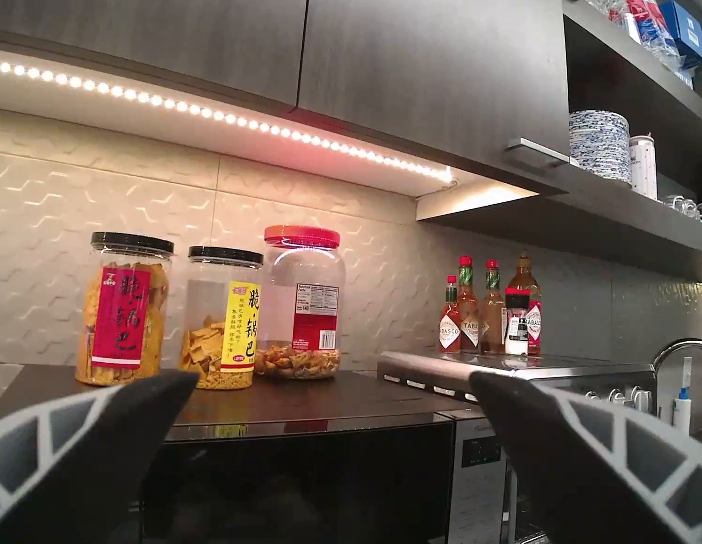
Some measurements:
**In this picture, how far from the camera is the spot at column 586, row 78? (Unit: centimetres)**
The camera is 100.5 cm from the spot at column 586, row 78.

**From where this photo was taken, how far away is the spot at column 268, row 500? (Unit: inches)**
Roughly 14.1 in from the viewpoint.

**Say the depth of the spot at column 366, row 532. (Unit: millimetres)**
I'd say 407 mm.

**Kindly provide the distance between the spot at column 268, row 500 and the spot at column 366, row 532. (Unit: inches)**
That's roughly 4.3 in.

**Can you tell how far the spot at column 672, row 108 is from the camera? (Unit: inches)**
The camera is 43.0 in from the spot at column 672, row 108.

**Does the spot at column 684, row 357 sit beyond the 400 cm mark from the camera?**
no

